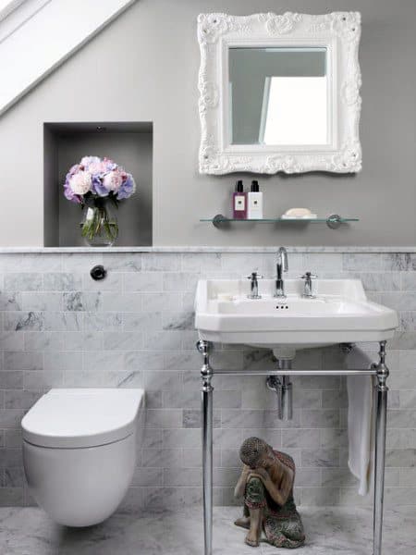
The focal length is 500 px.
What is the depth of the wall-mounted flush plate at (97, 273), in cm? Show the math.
Edges: (89, 273), (107, 273)
Actual size ≈ 7.2 cm
Size in the image = 107 - 89 = 18 px
Distance from the camera = focal length × actual size / size in the image = 500 × 7.2 / 18 = 200.0 cm
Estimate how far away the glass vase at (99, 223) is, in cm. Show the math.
Edges: (99, 200), (99, 246)
Actual size ≈ 19.6 cm
Size in the image = 246 - 200 = 46 px
Distance from the camera = focal length × actual size / size in the image = 500 × 19.6 / 46 = 213.0 cm
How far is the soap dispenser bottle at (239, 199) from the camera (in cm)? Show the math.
Edges: (239, 179), (239, 219)
Actual size ≈ 16.3 cm
Size in the image = 219 - 179 = 40 px
Distance from the camera = focal length × actual size / size in the image = 500 × 16.3 / 40 = 203.8 cm
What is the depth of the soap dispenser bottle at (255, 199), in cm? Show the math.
Edges: (255, 179), (254, 220)
Actual size ≈ 16.5 cm
Size in the image = √((255 - 254)² + (220 - 179)²) = 41 px
Distance from the camera = focal length × actual size / size in the image = 500 × 16.5 / 41 = 201.2 cm
